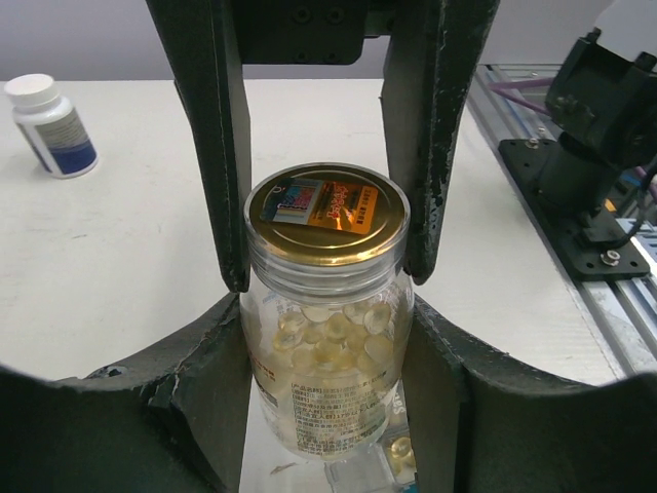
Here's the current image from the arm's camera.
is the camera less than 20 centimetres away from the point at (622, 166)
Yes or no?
no
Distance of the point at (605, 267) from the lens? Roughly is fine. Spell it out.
thirty-four centimetres
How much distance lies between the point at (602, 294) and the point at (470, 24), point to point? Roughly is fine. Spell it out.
thirty-three centimetres
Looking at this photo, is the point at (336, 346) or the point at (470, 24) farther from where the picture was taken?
the point at (336, 346)
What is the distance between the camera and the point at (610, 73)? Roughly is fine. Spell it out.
twenty-nine centimetres
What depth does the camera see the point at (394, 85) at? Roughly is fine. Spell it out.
eleven centimetres
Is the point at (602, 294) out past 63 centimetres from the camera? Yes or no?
no
